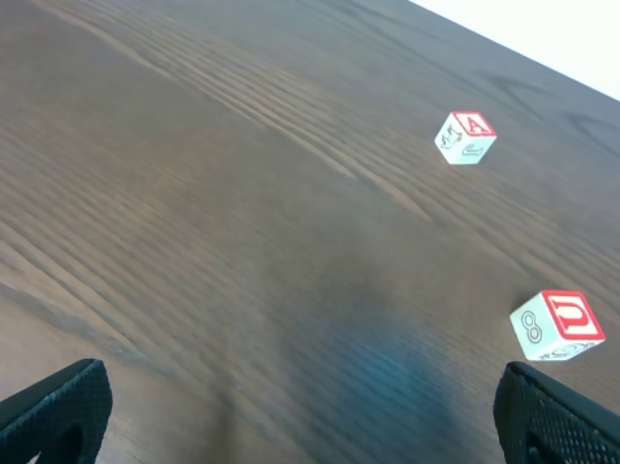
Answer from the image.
The distance separating the block seen at column 554, row 322 from the fingertips is 20 centimeters.
